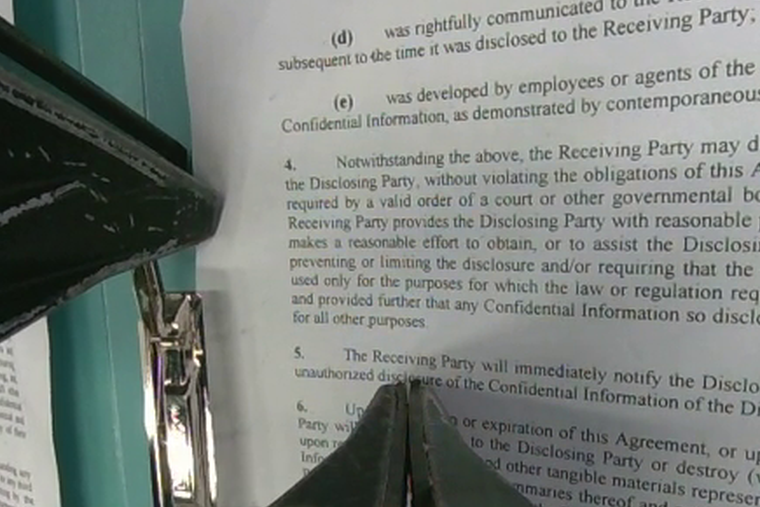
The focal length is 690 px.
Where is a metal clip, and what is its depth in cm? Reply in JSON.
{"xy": [170, 329], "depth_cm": 16.7}
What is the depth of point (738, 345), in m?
0.123
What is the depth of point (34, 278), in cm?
13.2
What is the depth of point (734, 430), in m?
0.125
